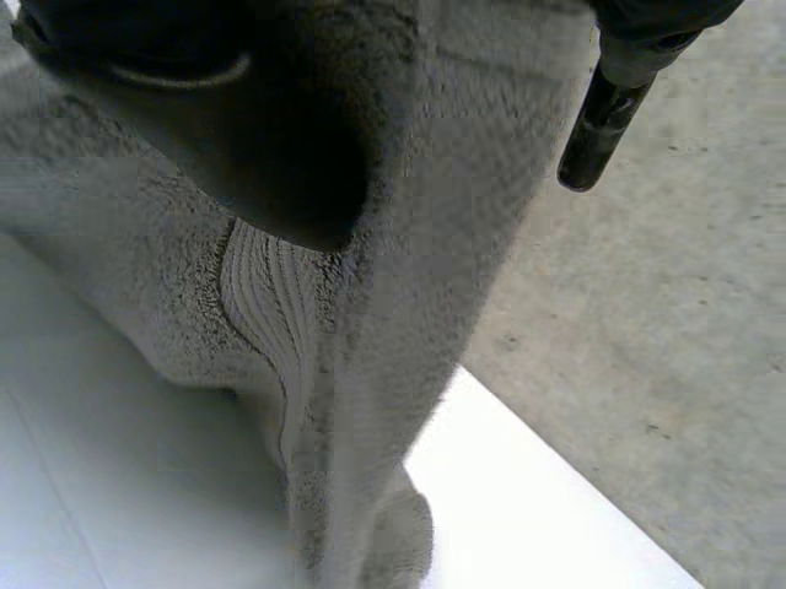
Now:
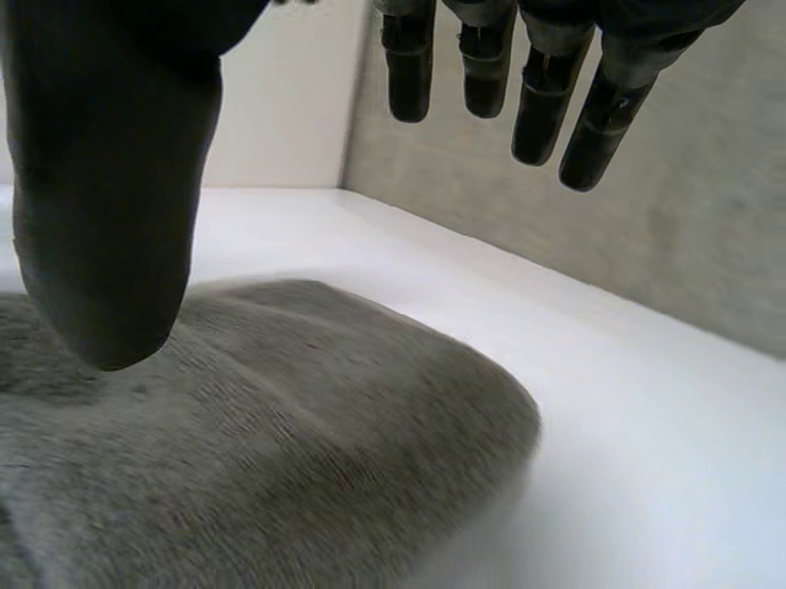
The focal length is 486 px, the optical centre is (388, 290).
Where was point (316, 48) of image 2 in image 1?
out of view
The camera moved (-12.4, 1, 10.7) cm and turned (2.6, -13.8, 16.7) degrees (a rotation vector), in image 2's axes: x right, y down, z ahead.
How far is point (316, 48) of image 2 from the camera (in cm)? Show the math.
Same point in image 1: out of view, so can't triangulate
Depth ~ 83.6 cm
